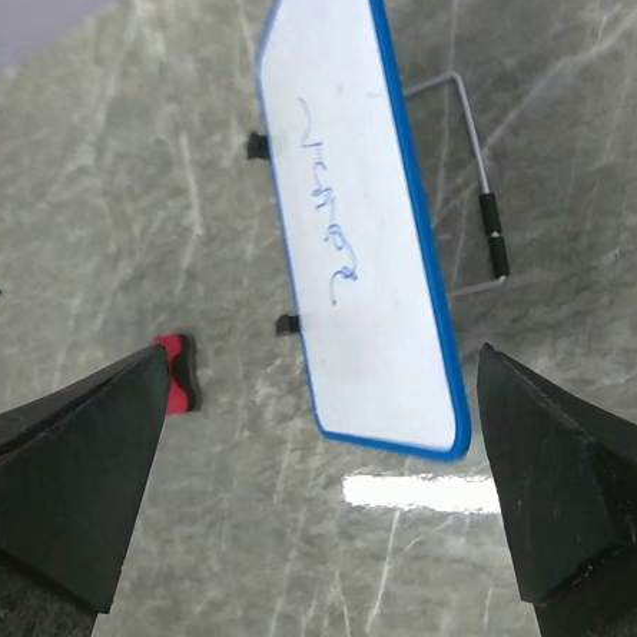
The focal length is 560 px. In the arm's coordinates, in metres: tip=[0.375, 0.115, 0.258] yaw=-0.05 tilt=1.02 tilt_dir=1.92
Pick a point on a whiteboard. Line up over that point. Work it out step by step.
Whiteboard: at (381, 357)
Going straight down, the gripper lands at: (452, 341)
Error right in the image ≈ -0.054 m
Error up in the image ≈ -0.012 m
Image right, in the arm's axes = (cos(yaw), sin(yaw)) = (cos(-0.05), sin(-0.05)) = (0.999, -0.050)
Image up, in the arm's axes = (-sin(yaw), cos(yaw)) = (0.050, 0.999)
Move = error right × image right + error up × image up = -0.054 × (0.999, -0.050) + (-0.012) × (0.050, 0.999) = (-0.055, -0.009) m
New position = tip + move = (0.375, 0.115) + (-0.055, -0.009) = (0.320, 0.106) m
Length of the move = √((-0.055)² + (-0.009)²) = 0.056 m
Lined up to begin with (within 0.02 m)? 0.056 ≥ 0.02, so no
